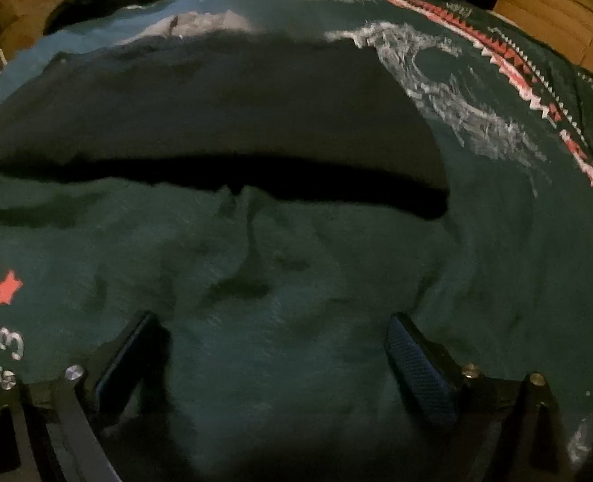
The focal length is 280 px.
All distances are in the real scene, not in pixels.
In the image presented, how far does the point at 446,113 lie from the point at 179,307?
0.26m

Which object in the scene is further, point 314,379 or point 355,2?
point 355,2

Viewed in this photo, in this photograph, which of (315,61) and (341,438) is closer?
(341,438)

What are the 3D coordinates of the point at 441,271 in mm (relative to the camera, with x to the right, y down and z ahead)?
(76, 17, 130)

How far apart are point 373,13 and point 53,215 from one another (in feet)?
1.92

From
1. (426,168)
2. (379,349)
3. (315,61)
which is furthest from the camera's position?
(315,61)

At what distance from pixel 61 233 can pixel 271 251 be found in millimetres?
132

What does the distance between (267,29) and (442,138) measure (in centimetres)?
28.9

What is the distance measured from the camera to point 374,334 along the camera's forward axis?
11.2cm

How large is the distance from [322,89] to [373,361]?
0.16 metres

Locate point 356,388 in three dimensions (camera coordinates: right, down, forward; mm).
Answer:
(26, 60, 99)

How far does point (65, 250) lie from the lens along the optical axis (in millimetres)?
117

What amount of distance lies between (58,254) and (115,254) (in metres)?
0.05

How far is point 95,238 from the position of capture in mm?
122

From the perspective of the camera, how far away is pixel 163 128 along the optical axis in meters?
0.14

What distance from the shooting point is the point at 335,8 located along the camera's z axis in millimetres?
390

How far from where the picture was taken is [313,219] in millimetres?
138

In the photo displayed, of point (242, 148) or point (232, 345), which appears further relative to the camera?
point (242, 148)

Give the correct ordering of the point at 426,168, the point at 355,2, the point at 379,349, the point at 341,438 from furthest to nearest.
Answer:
the point at 355,2 > the point at 426,168 > the point at 379,349 > the point at 341,438

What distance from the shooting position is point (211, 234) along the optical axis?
0.424 ft

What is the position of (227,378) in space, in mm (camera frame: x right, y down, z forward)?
(-26, 55, 98)

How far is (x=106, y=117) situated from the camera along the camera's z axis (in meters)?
0.14

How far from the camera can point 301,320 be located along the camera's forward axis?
11.3cm
